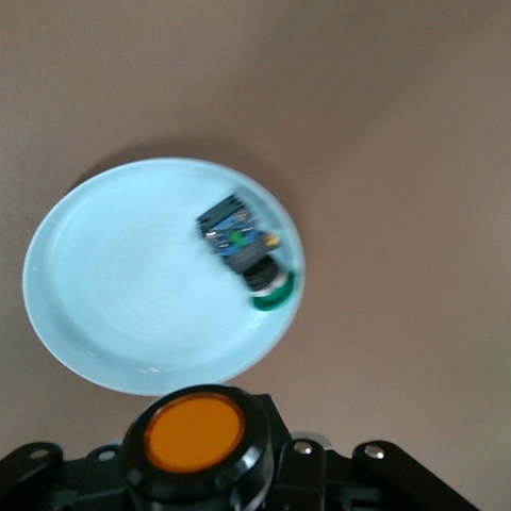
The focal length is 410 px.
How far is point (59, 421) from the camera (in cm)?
33.0
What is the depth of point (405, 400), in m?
0.428
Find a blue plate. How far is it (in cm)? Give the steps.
Position in the image: (132, 302)
Endpoints: (26, 305), (301, 245)
Apparent span = sqrt((301 - 26)^2 + (305 - 245)^2) = 281 px
Real span: about 18.4 cm
Depth = focal length * real span / apparent span = 410 * 18.4 / 281 = 26.8 cm
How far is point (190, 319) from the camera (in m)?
0.315
